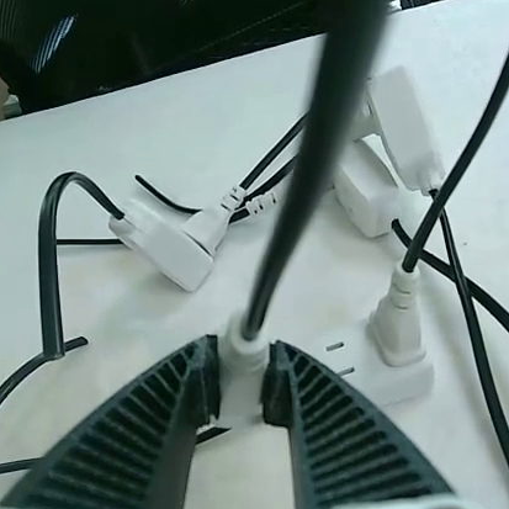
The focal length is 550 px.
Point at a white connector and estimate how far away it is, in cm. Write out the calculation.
Pixel: (244, 358)
Edge pixels: (221, 370), (264, 371)
Size in the image = √((264 − 221)² + (371 − 370)²) = 43 px
Physical size ≈ 1.0 cm
Depth = focal length × physical size / size in the image = 550 × 1.0 / 43 = 12.8 cm
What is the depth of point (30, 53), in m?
0.695
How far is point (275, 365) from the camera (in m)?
0.124
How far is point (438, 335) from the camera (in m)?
0.230
